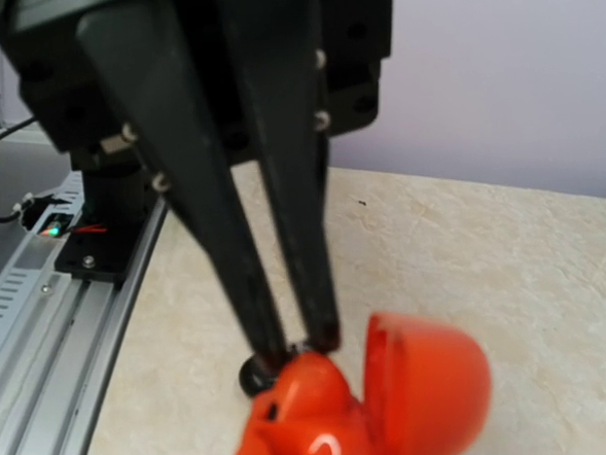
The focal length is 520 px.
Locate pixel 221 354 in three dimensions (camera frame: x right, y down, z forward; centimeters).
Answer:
(-6.4, 10.1, 40.7)

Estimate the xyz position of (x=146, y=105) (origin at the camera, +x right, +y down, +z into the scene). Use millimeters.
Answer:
(-30, -23, 95)

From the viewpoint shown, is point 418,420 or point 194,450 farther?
point 194,450

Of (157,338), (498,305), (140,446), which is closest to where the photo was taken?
(140,446)

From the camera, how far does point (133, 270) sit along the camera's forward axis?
478 mm

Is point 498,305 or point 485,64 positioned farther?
point 485,64

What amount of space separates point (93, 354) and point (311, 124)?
0.35 metres

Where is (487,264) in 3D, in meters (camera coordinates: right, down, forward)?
(0.202, 0.040, 0.558)

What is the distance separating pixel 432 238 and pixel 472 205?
0.12 metres

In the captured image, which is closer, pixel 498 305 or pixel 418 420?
pixel 418 420

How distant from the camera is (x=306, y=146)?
0.10 m

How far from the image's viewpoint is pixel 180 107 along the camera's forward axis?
3.76 inches

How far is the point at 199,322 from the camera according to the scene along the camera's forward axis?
0.43m

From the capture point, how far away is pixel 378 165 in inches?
30.34

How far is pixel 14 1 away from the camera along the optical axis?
0.11 meters

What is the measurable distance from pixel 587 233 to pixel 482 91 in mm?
243

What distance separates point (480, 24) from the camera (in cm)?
65.1

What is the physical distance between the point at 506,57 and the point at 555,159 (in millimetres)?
193

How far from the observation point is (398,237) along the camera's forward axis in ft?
1.91

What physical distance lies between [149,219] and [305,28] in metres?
0.47

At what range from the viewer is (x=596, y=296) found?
0.53 meters

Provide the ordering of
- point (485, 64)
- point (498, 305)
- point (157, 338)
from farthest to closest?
point (485, 64) → point (498, 305) → point (157, 338)

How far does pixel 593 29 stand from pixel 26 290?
0.77 metres
